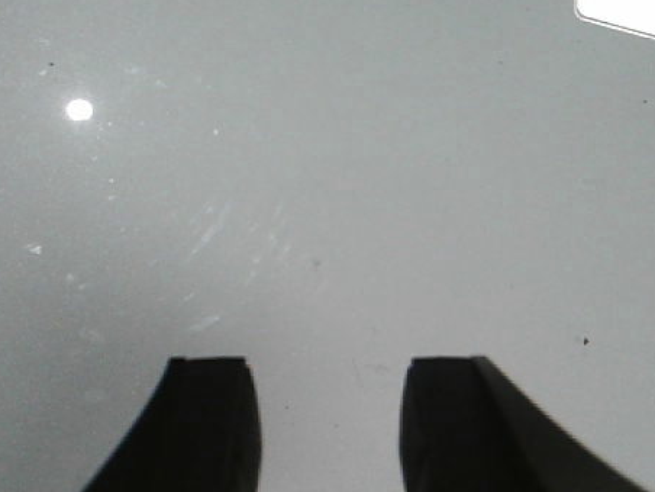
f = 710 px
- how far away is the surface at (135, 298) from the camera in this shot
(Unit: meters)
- Roughly 0.351 m
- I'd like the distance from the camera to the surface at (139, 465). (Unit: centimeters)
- Roughly 8.4 cm
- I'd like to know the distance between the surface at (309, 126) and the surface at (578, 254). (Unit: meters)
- Roughly 0.170 m
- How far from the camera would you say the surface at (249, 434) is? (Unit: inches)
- Roughly 4.1 in
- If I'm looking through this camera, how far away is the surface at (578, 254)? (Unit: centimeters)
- Roughly 41.1 cm
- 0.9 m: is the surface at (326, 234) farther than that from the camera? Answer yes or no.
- No
